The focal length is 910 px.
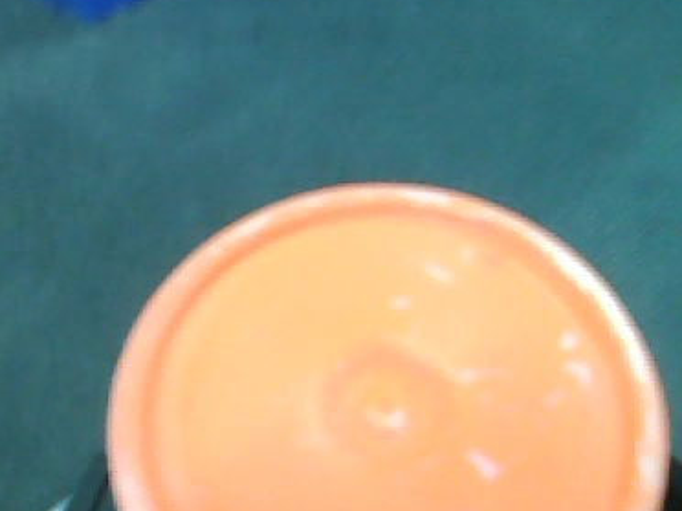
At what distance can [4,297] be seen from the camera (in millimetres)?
343

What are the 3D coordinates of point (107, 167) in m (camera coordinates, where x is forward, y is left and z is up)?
(0.397, 0.101, 0.038)

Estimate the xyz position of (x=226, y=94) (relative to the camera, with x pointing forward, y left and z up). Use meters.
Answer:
(0.431, 0.054, 0.076)

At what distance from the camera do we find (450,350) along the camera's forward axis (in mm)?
80

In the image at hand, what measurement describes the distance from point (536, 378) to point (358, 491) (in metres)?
0.02

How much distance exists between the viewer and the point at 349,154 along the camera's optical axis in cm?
38.3

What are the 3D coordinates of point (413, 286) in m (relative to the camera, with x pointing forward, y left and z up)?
(0.083, -0.007, -0.003)

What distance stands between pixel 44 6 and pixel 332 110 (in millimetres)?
201

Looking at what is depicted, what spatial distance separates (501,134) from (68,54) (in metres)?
0.23

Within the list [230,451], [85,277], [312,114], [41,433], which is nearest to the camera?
[230,451]

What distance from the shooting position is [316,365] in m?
0.08

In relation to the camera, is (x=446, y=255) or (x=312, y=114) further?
(x=312, y=114)

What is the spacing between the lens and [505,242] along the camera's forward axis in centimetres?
8.5

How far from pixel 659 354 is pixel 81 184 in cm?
24.4

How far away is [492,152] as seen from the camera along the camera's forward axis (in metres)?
0.37

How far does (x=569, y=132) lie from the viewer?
37.4 cm

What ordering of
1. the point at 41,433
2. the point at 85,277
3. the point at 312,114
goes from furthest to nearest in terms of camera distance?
the point at 312,114 > the point at 85,277 > the point at 41,433

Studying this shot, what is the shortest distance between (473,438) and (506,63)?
366mm

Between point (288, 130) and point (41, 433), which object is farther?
point (288, 130)

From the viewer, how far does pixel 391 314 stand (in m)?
0.08

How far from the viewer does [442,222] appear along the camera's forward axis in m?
0.09

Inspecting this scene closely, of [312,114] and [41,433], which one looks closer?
[41,433]

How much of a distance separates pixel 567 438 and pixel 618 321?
1.3cm
